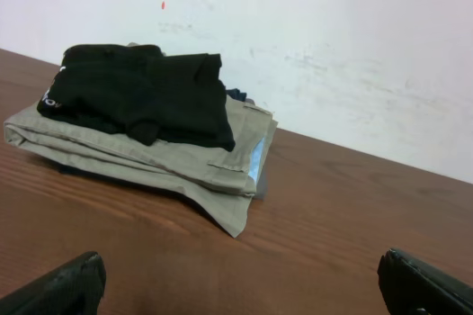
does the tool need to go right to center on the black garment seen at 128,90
no

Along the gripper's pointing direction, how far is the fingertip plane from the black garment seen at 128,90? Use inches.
10.0

